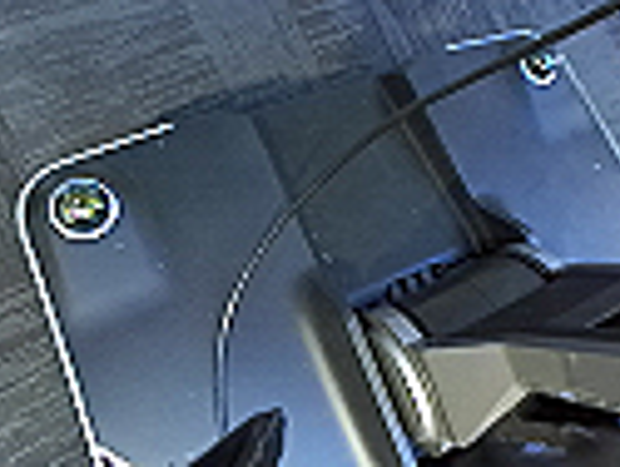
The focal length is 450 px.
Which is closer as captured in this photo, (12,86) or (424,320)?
(424,320)

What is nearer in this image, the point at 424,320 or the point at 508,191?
the point at 424,320

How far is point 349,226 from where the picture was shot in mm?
480

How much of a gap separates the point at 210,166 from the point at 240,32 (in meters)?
0.303

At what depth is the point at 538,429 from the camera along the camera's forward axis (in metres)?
0.261

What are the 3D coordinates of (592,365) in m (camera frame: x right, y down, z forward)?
(0.129, 0.060, 0.193)

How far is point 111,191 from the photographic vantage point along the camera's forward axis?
16.47 inches

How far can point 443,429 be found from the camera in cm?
31.9

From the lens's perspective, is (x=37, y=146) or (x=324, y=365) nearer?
(x=324, y=365)

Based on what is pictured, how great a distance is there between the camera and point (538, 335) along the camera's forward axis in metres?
0.231

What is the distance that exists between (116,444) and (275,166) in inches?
11.94

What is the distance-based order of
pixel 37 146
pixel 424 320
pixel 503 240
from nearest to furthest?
pixel 424 320 → pixel 503 240 → pixel 37 146

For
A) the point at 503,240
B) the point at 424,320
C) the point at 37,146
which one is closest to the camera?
the point at 424,320

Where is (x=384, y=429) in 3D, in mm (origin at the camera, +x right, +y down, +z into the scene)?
(65, 169, 375)

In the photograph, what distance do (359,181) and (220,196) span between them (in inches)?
6.24

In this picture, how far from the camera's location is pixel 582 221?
0.501 m

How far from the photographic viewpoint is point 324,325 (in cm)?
40.4

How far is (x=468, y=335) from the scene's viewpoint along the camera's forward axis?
0.930 feet

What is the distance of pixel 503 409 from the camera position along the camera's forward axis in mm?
267

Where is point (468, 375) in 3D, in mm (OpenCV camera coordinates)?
(102, 91, 277)

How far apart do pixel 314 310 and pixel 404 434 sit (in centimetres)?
13.2

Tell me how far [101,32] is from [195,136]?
265 mm

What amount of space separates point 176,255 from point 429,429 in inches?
10.30
